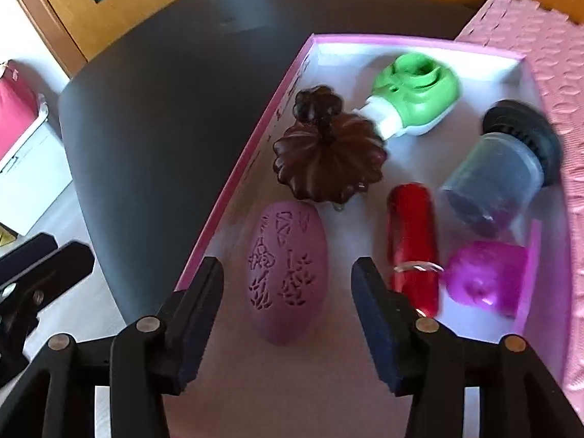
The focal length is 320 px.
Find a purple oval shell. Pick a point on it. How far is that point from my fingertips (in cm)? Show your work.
Where the fingertips would meet: pixel (289, 266), depth ≈ 12.9 cm
Purple oval shell: pixel (286, 283), depth ≈ 13.8 cm
Forward = object depth − fingertip depth = 13.8 − 12.9 = 0.9 cm
Right of the fingertips ≈ -0.1 cm
Down from the fingertips ≈ 1.1 cm
Distance = √(forward² + right² + down²) = √(0.9² + (-0.1)² + 1.1²) = 1.4 cm
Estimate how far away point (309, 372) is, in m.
0.131
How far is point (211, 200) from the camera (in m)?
0.252
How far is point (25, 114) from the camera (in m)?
0.984
